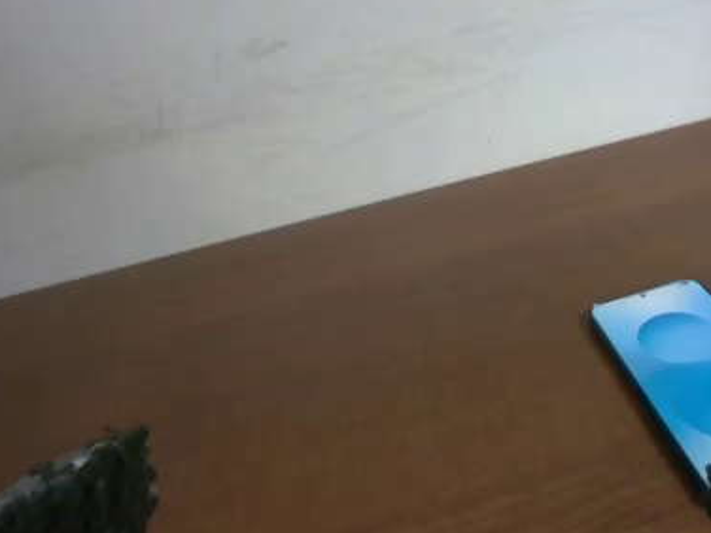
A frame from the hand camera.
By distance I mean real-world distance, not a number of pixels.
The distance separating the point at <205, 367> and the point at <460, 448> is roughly 8in.
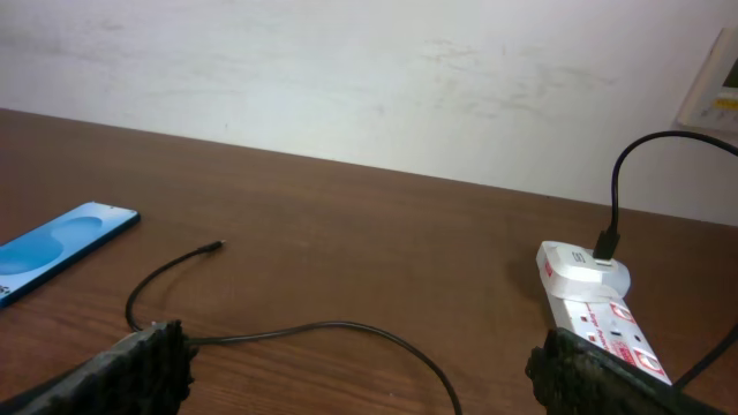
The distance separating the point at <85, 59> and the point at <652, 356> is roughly 35in.
